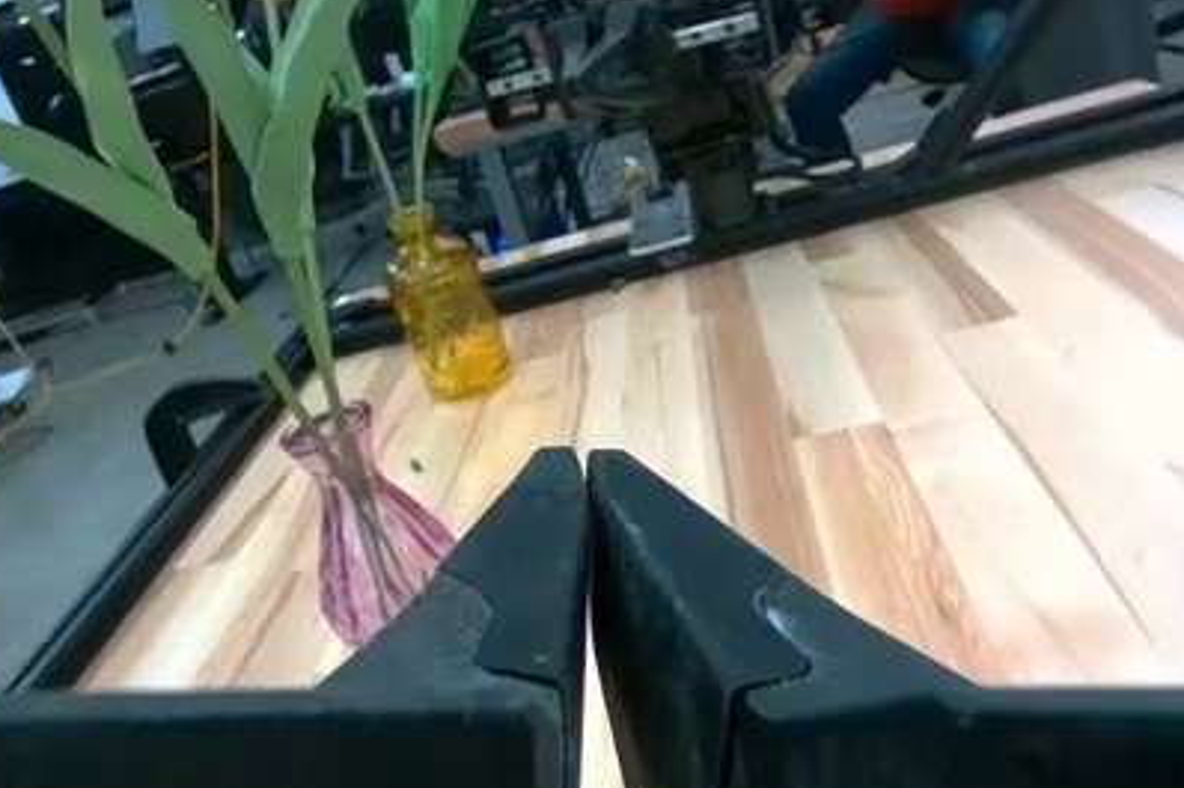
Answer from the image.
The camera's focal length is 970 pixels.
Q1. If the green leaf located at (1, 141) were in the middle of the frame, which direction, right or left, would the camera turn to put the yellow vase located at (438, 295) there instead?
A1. right

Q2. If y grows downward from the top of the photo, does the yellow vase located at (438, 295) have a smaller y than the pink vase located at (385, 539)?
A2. yes

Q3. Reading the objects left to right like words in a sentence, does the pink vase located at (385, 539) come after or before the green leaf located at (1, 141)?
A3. after

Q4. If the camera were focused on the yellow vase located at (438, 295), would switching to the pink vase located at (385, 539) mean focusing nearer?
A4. yes

